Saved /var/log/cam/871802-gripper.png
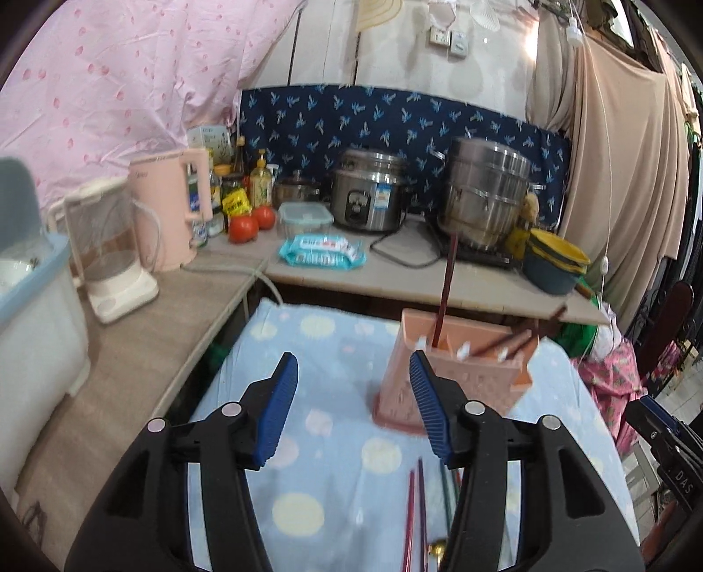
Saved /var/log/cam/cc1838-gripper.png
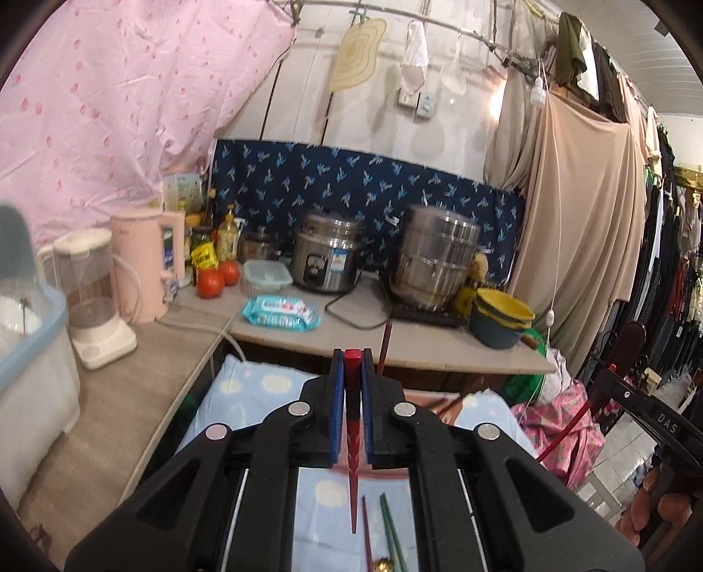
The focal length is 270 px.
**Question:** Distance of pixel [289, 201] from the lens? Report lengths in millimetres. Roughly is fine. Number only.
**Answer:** 1092

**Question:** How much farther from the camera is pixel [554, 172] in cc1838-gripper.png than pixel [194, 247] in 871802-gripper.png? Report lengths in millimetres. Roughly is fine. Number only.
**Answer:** 367

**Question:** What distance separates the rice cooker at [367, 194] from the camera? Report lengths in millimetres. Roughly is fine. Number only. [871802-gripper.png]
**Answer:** 766

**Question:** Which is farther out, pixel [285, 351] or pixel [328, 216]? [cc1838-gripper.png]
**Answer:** pixel [328, 216]

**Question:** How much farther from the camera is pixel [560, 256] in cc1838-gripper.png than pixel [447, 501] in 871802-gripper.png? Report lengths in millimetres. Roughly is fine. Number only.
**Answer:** 802

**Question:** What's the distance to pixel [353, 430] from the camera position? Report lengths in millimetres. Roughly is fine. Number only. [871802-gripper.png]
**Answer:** 302

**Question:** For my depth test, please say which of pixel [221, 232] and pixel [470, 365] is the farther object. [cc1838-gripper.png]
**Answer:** pixel [221, 232]

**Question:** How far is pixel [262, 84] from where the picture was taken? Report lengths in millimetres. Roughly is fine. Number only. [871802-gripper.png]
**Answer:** 912

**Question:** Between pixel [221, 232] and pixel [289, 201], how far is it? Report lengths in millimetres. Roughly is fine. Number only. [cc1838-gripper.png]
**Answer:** 325

